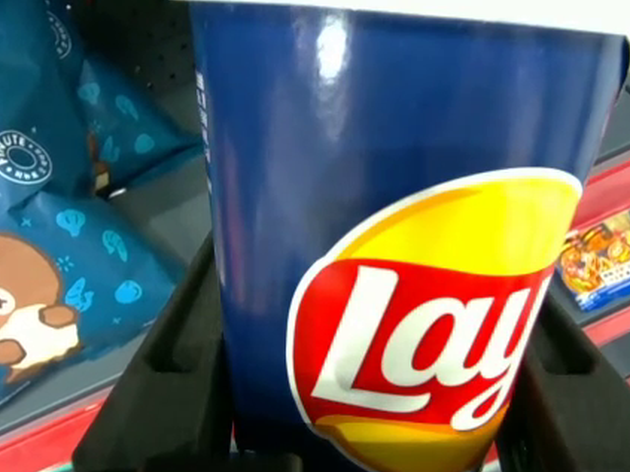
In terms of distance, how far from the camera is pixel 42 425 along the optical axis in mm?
336

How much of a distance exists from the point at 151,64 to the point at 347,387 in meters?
0.467

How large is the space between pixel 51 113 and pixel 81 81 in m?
0.078

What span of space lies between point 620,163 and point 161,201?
0.344 metres

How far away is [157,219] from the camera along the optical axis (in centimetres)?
39.9

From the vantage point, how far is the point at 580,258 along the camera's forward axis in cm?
67.7

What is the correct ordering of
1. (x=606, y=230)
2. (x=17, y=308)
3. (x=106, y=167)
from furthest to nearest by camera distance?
(x=606, y=230), (x=106, y=167), (x=17, y=308)

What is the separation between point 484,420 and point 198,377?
1.73 inches

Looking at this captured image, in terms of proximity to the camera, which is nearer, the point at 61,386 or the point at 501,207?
the point at 501,207

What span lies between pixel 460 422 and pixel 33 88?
0.310 metres

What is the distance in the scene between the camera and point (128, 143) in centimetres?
38.7

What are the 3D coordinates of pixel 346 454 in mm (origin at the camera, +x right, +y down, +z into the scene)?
(5, 34, 73)

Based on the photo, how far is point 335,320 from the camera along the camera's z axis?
0.061 metres

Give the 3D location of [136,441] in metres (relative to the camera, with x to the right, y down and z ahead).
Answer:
(-0.024, 0.028, 0.064)

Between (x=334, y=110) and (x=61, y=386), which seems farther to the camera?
(x=61, y=386)

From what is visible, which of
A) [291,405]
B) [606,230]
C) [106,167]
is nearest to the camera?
[291,405]

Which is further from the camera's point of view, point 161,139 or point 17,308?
point 161,139

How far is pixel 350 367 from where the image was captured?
0.211ft

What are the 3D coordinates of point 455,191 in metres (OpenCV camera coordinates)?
(0.016, -0.005, 0.053)

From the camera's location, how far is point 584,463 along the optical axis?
61 mm

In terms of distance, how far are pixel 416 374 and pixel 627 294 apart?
72.1 cm

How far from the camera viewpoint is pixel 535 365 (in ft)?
0.252

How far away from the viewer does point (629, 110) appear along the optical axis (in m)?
0.332
